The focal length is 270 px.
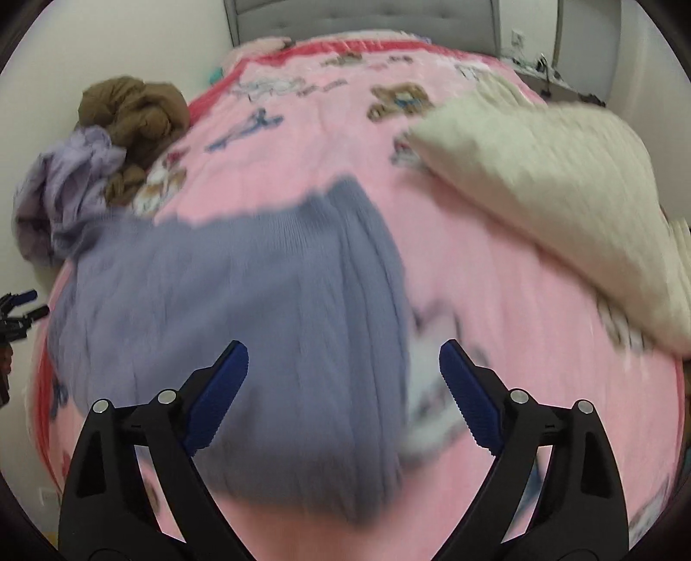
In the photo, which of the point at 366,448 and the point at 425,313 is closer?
the point at 366,448

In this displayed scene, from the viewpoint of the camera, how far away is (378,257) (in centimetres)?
21.1

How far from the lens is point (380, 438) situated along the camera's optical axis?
14.9 centimetres

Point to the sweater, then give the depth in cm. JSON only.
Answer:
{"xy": [268, 328], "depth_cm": 19.8}

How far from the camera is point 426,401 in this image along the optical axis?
7.31 inches

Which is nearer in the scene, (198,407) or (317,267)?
(198,407)

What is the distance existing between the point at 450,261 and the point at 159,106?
67.9 cm

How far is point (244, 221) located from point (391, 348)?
0.198m

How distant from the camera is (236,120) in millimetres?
530

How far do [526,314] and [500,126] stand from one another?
0.705 ft

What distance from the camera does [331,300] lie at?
0.207 meters

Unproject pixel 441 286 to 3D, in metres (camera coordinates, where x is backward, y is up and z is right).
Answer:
(-0.239, -0.012, 0.092)

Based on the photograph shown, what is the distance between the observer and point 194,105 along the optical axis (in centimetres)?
65.2

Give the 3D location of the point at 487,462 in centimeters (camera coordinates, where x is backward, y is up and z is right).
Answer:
(-14.8, -15.1, 11.4)

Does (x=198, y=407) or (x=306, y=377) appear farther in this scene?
(x=306, y=377)

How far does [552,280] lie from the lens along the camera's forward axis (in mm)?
220

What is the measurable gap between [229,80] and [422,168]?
1.006 m

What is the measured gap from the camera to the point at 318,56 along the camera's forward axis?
2.686 ft
